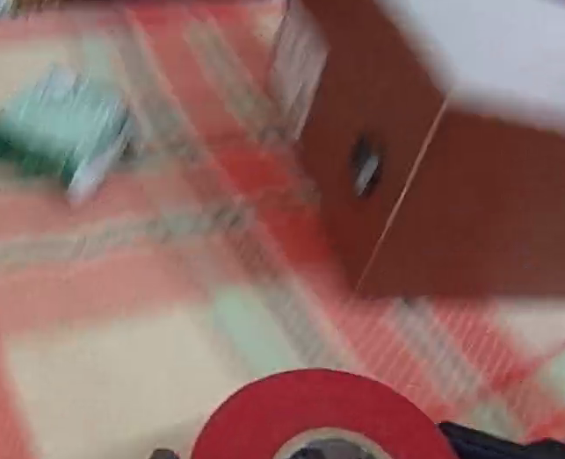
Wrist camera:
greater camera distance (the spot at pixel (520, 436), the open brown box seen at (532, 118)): the spot at pixel (520, 436)
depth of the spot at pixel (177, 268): 25 cm
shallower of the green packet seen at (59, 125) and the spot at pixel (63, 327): the spot at pixel (63, 327)
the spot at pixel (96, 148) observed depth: 27 cm
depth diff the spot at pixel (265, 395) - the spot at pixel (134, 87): -19 cm
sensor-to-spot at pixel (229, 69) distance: 37 cm
